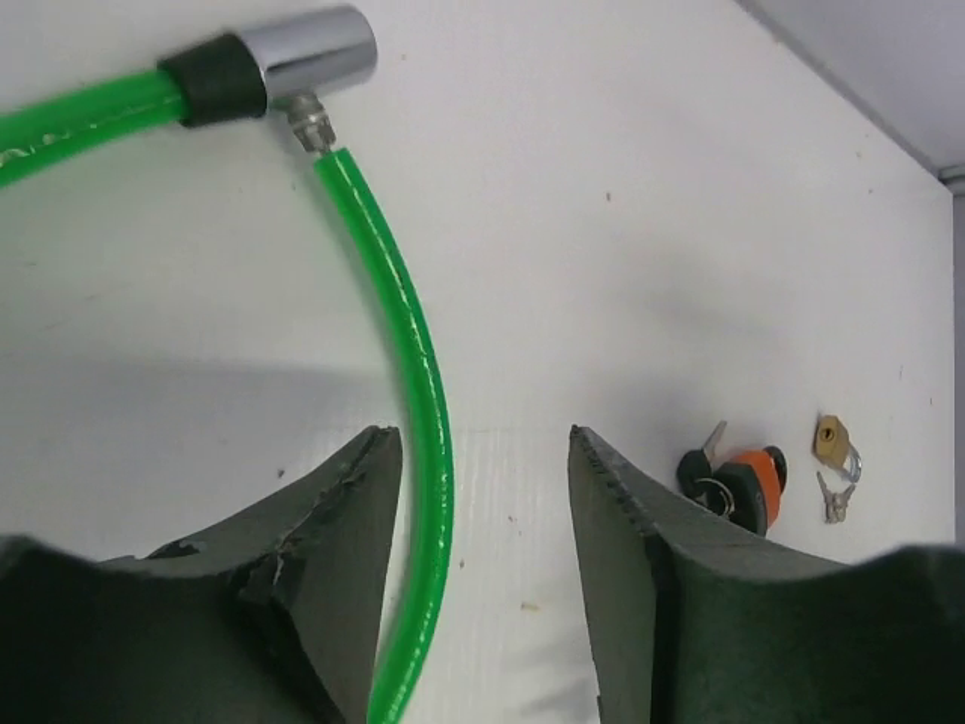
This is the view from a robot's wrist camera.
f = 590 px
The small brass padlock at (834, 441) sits 34.2 cm from the gripper's fingertips.
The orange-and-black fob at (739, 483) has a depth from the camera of 30.2 cm.
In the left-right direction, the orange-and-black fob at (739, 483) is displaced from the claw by 13.1 cm to the right.
